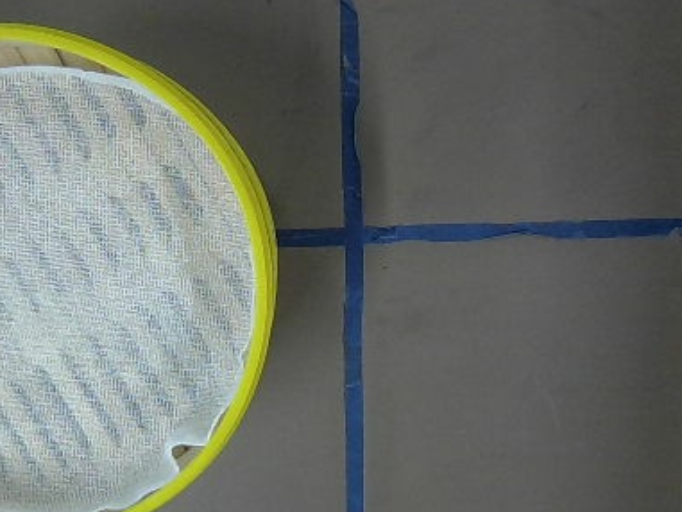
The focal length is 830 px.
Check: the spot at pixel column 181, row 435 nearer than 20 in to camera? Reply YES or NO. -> YES.
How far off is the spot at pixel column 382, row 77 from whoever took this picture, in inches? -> 17.7 in.
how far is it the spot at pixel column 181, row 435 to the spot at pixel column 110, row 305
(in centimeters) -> 6.8 cm.
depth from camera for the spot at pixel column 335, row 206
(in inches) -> 18.0 in.
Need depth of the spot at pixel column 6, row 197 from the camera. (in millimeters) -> 355 mm.
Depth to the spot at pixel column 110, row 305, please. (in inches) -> 14.5 in.
